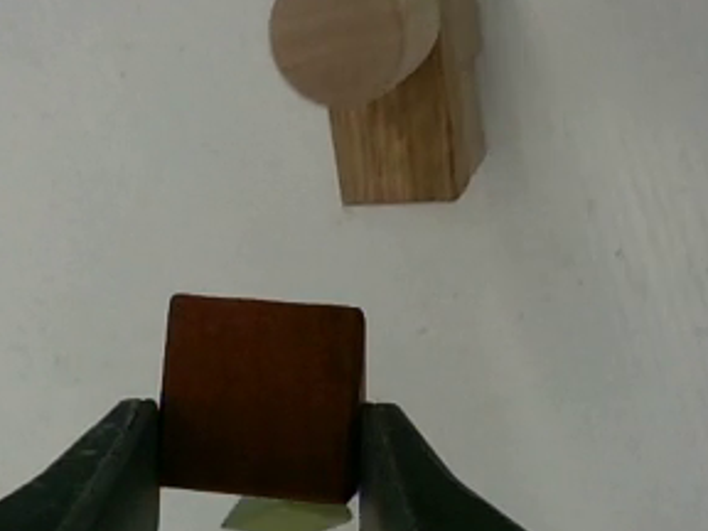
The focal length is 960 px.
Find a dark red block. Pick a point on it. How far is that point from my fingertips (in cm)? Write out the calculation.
Where the fingertips would meet: pixel (250, 473), depth: about 14.8 cm
Dark red block: pixel (266, 394), depth: about 13.8 cm
Forward = object depth - fingertip depth = 13.8 - 14.8 = -1.0 cm
Right of the fingertips: about 0.3 cm
Down from the fingertips: about -1.3 cm
Straight-line distance = sqrt(forward^2 + right^2 + down^2) = sqrt((-1.0)^2 + 0.3^2 + (-1.3)^2) = 1.7 cm
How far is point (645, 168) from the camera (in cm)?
25.3
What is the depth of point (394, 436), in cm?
12.7
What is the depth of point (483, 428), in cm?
30.2
